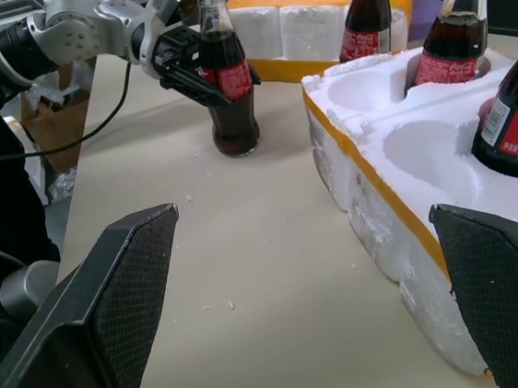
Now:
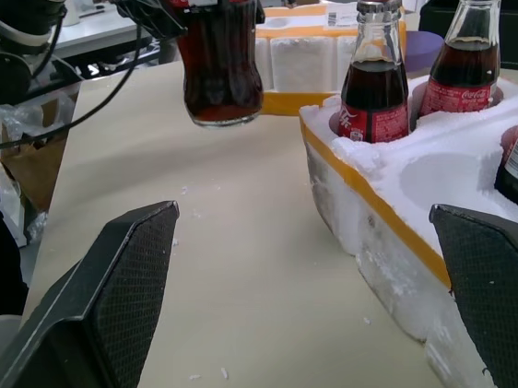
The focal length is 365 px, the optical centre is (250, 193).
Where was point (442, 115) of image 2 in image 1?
[431, 86]
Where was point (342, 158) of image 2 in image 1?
[335, 124]
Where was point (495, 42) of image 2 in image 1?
[483, 18]
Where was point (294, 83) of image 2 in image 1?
[302, 51]
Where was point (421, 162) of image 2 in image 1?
[405, 129]
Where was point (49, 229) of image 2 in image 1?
[77, 185]
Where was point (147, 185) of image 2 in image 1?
[163, 147]
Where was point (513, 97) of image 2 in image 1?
[499, 69]
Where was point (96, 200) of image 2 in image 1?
[118, 160]
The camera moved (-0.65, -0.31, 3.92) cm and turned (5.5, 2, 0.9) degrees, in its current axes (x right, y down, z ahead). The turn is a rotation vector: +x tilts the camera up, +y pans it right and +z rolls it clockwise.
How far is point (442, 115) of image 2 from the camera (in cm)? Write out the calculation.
Same point in image 1: (431, 86)
Lens distortion: small
With the camera's turn undone = (431, 86) rotated by (-5.5, -2, -0.9) degrees = (410, 122)
Shift in x = 410 − 442 = -32 px
Pixels from centre = 410 − 250 = 160 px
Depth = (focal length × move right − pixels from centre × move ahead) / shift = (365 × (-0.65) − 160 × 3.92) / (-32) = (-237.25 − 627.2) / (-32) = -864.45 / (-32) = 27.0 cm
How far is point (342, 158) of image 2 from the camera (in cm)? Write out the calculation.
Same point in image 1: (335, 124)
Lens distortion: small
With the camera's turn undone = (335, 124) rotated by (-5.5, -2, -0.9) degrees = (320, 159)
Shift in x = 320 − 342 = -22 px
Pixels from centre = 320 − 250 = 70 px
Depth = (focal length × move right − pixels from centre × move ahead) / shift = (365 × (-0.65) − 70 × 3.92) / (-22) = (-237.25 − 274.4) / (-22) = -511.65 / (-22) = 23.3 cm
